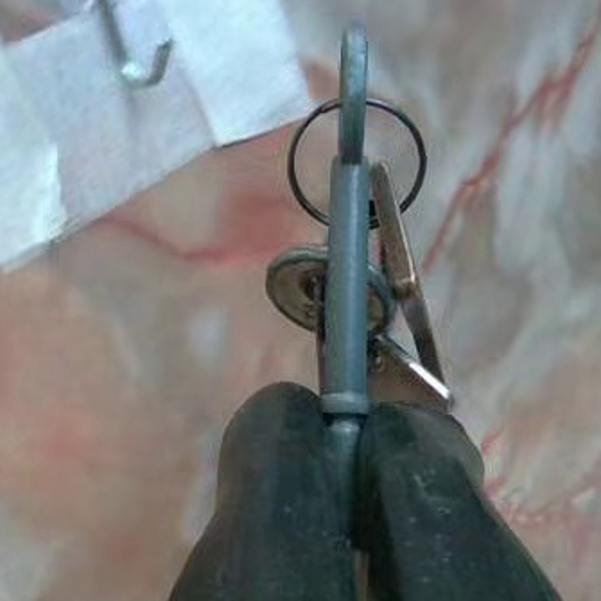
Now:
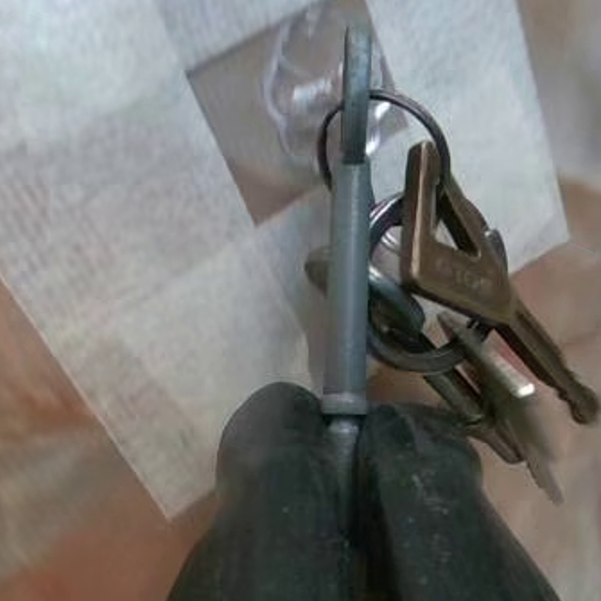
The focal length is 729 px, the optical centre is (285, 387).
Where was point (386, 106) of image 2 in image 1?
out of view
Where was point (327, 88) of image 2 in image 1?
out of view
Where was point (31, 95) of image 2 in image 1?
out of view
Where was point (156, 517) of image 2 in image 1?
out of view
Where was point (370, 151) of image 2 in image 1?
out of view
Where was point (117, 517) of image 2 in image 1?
out of view
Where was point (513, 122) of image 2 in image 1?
out of view
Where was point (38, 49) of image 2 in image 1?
out of view
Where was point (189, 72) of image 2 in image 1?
out of view
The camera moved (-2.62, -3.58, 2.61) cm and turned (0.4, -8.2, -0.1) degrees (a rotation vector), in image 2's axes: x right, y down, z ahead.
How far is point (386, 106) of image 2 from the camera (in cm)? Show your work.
Match in image 1: out of view, so can't triangulate
Estimated depth ≈ 11.3 cm
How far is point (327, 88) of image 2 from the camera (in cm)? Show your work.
Match in image 1: out of view, so can't triangulate
Estimated depth ≈ 10.7 cm
